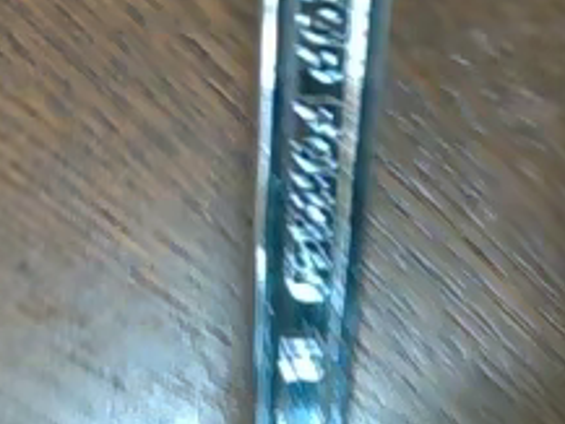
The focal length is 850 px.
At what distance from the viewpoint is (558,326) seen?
0.100m

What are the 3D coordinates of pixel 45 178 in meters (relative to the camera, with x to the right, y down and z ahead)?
(-0.024, -0.003, 0.086)

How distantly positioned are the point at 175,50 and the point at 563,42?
3.7cm

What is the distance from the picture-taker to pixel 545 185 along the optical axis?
0.301 ft

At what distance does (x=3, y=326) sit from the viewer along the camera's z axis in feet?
0.306

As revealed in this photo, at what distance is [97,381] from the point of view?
0.098m

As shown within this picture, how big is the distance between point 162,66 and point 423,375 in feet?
0.158

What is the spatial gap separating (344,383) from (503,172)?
3.0cm

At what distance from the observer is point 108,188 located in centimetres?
8.7

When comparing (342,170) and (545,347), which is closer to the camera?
(342,170)

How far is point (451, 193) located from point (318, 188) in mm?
19

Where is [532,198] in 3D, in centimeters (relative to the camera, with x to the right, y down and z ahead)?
(2.6, -0.1, 9.2)

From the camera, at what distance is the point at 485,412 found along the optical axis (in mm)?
105

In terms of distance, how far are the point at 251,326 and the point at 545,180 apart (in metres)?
0.035

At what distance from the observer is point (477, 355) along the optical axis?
10.1 centimetres

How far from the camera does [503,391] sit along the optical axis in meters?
0.104

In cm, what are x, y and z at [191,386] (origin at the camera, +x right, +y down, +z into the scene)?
(-1.1, 2.1, 9.9)

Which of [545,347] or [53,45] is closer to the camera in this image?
[53,45]

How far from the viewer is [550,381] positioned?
0.104m
